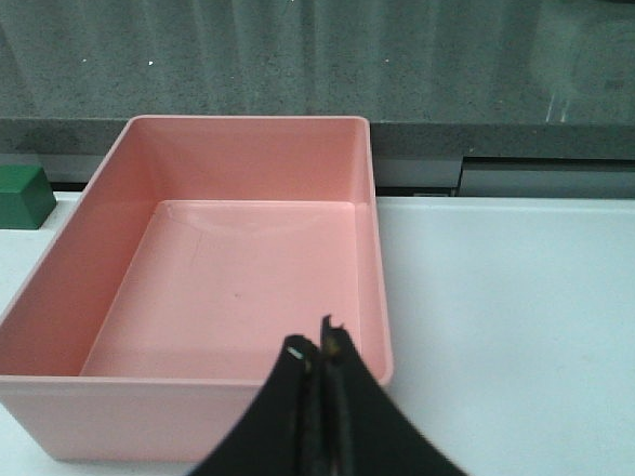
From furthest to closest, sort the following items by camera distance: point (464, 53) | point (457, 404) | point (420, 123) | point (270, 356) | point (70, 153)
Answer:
point (464, 53) > point (70, 153) > point (420, 123) > point (270, 356) > point (457, 404)

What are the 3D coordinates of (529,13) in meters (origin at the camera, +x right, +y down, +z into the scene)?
(0.316, -0.335, 0.800)

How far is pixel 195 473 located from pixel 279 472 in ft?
0.04

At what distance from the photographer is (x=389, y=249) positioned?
0.54 meters

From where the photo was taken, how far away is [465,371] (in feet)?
1.40

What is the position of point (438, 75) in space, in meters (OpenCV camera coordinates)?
(0.144, -0.194, 0.635)

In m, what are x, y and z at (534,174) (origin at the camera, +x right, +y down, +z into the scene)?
(0.239, -0.070, 0.593)

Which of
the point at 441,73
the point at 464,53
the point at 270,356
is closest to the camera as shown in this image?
the point at 270,356

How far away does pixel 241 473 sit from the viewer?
0.07 metres

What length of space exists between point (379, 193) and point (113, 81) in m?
0.34

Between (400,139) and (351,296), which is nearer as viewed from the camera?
(351,296)

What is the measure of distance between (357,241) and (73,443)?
0.31 meters

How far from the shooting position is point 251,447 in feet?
0.24

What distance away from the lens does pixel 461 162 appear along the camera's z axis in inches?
23.01

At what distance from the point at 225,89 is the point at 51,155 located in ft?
0.68

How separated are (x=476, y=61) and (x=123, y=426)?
0.57 metres

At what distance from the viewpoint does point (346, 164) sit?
0.56 m

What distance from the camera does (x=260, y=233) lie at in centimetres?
55.2

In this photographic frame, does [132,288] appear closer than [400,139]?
Yes

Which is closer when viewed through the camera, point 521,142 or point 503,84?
point 521,142

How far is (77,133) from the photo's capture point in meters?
0.56

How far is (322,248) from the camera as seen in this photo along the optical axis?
0.54 meters

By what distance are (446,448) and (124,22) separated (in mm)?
716
